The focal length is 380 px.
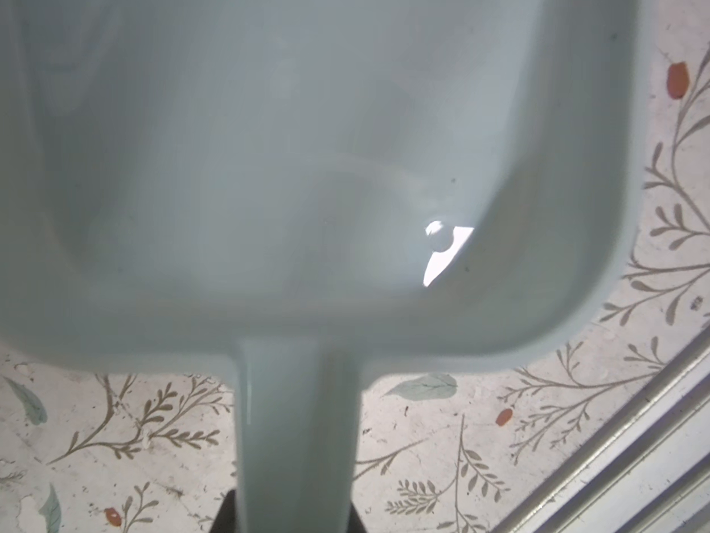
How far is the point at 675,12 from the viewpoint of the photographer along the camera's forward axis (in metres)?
0.15

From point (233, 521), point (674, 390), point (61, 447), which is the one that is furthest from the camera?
point (674, 390)

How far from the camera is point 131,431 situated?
157mm

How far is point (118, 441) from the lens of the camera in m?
0.16

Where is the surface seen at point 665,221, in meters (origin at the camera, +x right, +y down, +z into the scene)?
(0.113, -0.015, 0.167)

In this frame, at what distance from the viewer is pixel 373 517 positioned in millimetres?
183

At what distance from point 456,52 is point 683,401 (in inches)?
6.83

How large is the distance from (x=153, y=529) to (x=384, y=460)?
4.72 inches

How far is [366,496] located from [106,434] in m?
0.12

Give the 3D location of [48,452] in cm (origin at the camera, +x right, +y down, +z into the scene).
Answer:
(-14.5, 8.3, 15.4)

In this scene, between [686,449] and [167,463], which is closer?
[167,463]

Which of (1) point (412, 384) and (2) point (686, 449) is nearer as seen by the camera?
(1) point (412, 384)

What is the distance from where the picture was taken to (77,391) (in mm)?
149

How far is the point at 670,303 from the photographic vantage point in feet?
0.58

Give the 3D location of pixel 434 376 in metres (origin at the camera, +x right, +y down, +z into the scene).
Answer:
(0.032, 0.045, 0.170)

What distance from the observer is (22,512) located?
159 mm

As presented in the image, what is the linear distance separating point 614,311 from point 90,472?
0.24 meters

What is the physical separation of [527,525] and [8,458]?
252 millimetres

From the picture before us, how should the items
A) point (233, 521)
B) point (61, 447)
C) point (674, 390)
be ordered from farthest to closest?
point (674, 390) → point (61, 447) → point (233, 521)

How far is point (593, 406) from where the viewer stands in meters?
0.18

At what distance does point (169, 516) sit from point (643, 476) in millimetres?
222

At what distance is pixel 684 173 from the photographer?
0.537 ft
